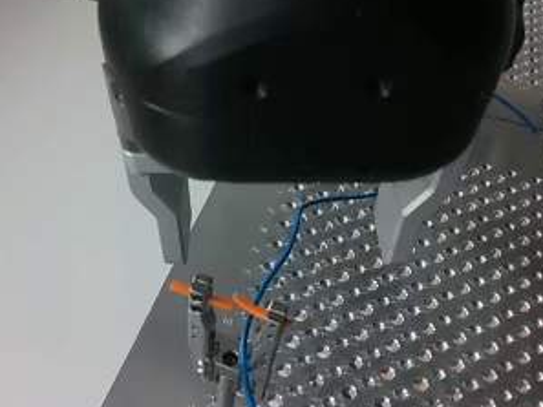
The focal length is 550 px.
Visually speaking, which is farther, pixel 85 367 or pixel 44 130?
pixel 44 130

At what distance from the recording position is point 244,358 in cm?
20.2

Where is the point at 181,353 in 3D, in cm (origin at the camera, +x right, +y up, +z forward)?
(-5.5, -9.2, 33.4)

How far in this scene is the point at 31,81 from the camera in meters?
0.501

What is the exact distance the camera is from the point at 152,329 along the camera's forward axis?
342 mm

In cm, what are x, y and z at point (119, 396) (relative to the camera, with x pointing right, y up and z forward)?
(-8.7, -11.1, 31.2)

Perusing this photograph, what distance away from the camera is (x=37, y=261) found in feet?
1.214

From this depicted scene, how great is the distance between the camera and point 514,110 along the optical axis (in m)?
0.526

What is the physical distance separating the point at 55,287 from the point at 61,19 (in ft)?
1.107

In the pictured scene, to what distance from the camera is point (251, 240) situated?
15.61 inches

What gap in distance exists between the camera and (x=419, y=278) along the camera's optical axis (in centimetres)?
38.9

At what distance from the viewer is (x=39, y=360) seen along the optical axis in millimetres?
324

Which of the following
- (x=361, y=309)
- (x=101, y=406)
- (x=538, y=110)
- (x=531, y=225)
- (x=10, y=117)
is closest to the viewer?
(x=101, y=406)

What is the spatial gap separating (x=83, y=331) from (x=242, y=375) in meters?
0.173

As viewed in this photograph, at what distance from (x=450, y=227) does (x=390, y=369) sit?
0.132 meters

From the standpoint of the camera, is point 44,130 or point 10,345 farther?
point 44,130

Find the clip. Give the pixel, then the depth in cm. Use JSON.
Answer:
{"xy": [203, 292], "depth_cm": 17.4}

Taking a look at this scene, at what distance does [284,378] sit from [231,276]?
0.260 ft
